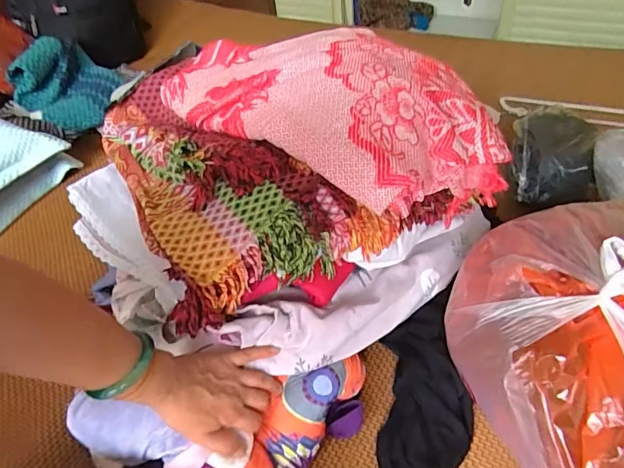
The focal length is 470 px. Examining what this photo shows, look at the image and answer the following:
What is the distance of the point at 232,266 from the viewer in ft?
1.63

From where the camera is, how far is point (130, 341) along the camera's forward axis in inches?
16.38

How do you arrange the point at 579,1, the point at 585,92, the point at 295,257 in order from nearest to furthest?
1. the point at 295,257
2. the point at 585,92
3. the point at 579,1

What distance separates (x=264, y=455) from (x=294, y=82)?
1.440 feet

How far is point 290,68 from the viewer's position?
0.58 m

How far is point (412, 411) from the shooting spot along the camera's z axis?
57.7cm

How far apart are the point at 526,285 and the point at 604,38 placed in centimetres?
178.5

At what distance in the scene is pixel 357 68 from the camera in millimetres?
559

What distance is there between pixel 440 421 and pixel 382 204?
0.957 feet

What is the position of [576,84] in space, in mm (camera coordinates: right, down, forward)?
(720, -406, 1273)

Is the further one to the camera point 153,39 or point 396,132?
point 153,39

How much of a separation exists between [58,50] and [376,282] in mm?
1178

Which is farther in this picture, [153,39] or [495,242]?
[153,39]

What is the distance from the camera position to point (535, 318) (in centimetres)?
45.8

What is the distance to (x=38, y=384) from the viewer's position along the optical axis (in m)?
0.66

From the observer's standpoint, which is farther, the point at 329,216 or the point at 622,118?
the point at 622,118

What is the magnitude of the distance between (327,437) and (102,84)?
43.63 inches

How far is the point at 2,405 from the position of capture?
644 mm

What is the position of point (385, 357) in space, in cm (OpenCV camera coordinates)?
(10.6, 17.7, 67.5)

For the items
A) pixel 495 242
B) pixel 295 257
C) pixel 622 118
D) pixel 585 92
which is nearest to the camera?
pixel 295 257

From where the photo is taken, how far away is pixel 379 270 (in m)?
0.62

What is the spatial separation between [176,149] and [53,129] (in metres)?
0.74

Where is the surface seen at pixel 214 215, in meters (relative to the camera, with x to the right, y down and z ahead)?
(-0.109, -0.021, 0.524)
